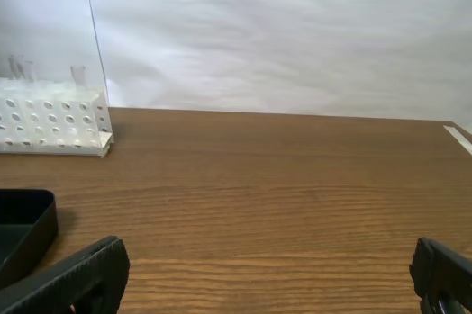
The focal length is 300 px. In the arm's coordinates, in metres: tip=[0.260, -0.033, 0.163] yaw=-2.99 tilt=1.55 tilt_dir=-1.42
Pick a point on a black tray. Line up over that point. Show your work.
Black tray: at (19, 210)
Where the gripper would land: below the picture
Gap right in the picture ≈ -0.247 m
Gap up in the picture ≈ 0.161 m
Picture right, in the arm's axes = (cos(yaw), sin(yaw)) = (cos(-2.99), sin(-2.99)) = (-0.989, -0.151)
Picture up, in the arm's axes = (-sin(yaw), cos(yaw)) = (0.151, -0.989)
Move = gap right × picture right + gap up × picture up = -0.247 × (-0.989, -0.151) + 0.161 × (0.151, -0.989) = (0.269, -0.122) m
Goal = tip + move = (0.260, -0.033) + (0.269, -0.122) = (0.529, -0.155) m
Distance to move = √(0.269² + (-0.122)²) = 0.295 m
Already lined up (within 0.02 m)? 0.295 ≥ 0.02, so no
